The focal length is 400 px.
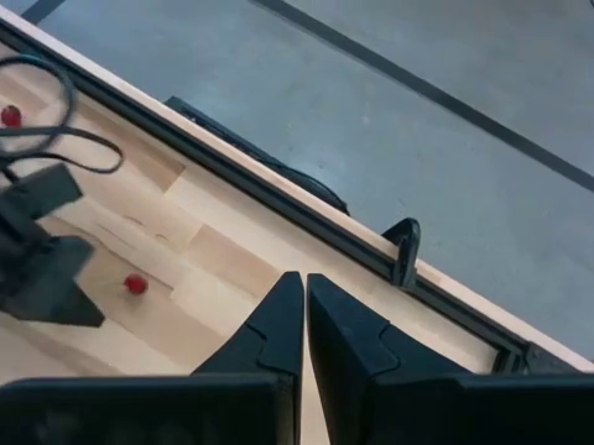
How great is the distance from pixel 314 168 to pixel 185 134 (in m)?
1.024

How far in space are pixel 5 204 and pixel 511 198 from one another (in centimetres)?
166.1

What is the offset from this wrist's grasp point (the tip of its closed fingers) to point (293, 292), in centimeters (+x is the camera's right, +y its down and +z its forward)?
(-0.6, -0.2, -1.9)

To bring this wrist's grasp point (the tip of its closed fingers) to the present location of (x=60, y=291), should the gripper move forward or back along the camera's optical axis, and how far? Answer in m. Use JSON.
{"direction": "forward", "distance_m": 0.133}

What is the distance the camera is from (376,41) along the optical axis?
1.724m

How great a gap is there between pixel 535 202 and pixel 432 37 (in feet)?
2.737

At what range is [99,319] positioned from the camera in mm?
338

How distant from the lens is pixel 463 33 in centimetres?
185.0

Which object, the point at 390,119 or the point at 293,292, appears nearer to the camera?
the point at 293,292

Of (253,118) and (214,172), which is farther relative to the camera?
(253,118)

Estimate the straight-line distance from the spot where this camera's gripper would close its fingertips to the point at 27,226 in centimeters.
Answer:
26.0

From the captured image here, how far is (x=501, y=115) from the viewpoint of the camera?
5.627ft

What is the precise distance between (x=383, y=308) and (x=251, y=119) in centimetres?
115.7

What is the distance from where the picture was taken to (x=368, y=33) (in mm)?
1729

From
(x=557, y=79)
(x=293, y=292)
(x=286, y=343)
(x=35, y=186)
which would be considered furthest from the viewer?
(x=557, y=79)

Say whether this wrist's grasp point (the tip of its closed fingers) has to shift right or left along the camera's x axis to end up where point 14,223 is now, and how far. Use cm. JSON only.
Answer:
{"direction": "left", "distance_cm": 20.3}

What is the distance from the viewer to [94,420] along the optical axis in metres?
0.034

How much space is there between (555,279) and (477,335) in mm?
1280

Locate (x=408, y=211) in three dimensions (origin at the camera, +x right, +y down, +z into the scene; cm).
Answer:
(39.8, -3.8, 146.0)

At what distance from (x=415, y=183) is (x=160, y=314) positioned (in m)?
1.276

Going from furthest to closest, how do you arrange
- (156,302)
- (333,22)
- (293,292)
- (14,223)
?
(333,22) → (156,302) → (14,223) → (293,292)

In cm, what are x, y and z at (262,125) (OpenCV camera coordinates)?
(-12.5, -35.4, 146.0)

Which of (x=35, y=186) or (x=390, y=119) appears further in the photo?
(x=390, y=119)

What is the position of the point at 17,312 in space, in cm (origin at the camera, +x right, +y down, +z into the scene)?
(-16.6, 5.3, 22.9)

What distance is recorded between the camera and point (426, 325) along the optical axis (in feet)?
1.435

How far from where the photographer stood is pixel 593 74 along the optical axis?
1.909 metres

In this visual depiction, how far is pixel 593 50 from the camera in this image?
6.466 ft
